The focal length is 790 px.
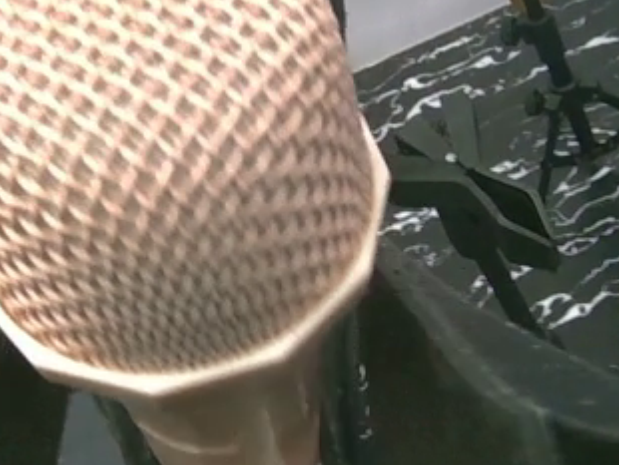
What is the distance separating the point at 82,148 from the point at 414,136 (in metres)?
0.263

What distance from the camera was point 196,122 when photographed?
0.238 ft

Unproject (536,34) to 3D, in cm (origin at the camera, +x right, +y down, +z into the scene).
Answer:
(15.8, -13.9, 55.7)

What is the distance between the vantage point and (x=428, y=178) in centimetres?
31.2

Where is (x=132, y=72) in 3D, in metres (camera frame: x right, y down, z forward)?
(-0.017, -0.015, 0.071)

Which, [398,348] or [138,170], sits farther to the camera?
[398,348]

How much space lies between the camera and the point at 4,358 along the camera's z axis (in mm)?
93

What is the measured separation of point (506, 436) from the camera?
0.251ft

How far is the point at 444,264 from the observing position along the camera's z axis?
676mm

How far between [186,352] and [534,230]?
0.233 m

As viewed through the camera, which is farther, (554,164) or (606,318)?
(554,164)

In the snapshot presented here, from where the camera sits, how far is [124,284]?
0.250 ft

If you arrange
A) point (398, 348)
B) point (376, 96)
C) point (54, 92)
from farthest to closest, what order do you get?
point (376, 96) → point (398, 348) → point (54, 92)

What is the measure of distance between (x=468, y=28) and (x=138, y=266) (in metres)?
0.818

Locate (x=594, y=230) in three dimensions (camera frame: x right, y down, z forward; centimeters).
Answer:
(21.7, -0.3, 62.9)

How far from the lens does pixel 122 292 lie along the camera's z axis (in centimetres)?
7.7

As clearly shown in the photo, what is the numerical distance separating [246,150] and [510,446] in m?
0.036

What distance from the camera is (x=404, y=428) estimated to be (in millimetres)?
115

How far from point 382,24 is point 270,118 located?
33.67 inches

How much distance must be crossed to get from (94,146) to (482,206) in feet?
0.816

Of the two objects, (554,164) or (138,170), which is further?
(554,164)

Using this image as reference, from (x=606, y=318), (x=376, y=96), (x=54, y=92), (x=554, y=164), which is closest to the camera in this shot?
(x=54, y=92)

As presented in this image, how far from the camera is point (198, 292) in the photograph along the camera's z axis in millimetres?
78
